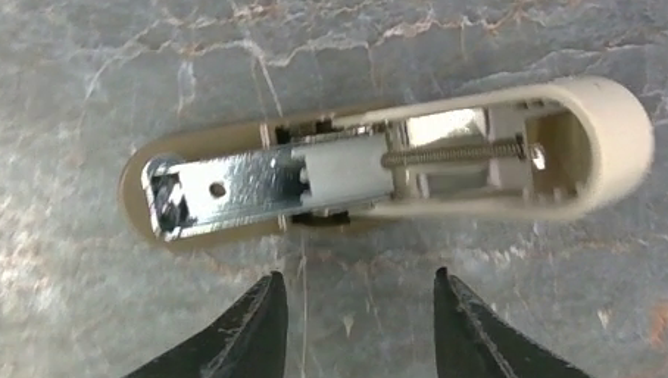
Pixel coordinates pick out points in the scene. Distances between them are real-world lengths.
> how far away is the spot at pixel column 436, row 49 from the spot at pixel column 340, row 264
5.9 centimeters.
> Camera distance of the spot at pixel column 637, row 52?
16.7 centimeters.
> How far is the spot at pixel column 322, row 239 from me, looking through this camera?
16.2 centimeters.
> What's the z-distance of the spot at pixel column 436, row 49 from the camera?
16.1 centimeters.
